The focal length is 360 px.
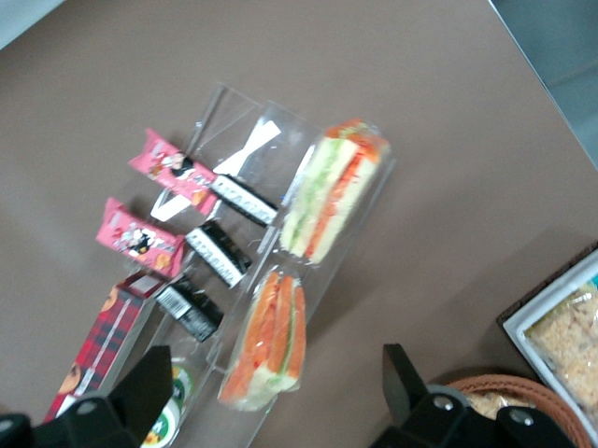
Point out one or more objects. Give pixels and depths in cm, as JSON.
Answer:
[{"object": "sandwich", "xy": [333, 198], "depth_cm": 30.1}]

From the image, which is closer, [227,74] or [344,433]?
[227,74]

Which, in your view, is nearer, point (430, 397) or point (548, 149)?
point (430, 397)

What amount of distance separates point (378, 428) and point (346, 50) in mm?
567

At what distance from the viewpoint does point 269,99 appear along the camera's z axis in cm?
51.1

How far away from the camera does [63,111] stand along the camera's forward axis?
1.663 feet

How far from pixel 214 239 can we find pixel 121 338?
0.565 ft

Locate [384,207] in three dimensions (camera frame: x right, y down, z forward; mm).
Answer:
(119, -25, 526)

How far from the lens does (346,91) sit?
51.2 cm

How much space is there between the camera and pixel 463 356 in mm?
545

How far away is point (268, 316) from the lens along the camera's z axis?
1.052 ft

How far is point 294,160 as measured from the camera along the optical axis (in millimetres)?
518

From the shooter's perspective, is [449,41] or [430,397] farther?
[449,41]

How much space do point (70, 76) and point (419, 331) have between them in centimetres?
62.7

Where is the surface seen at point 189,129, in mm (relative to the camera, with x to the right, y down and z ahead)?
(-162, -136, 512)

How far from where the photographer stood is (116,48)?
502 millimetres

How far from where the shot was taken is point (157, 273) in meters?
0.517

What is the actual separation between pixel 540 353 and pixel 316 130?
1.470 feet
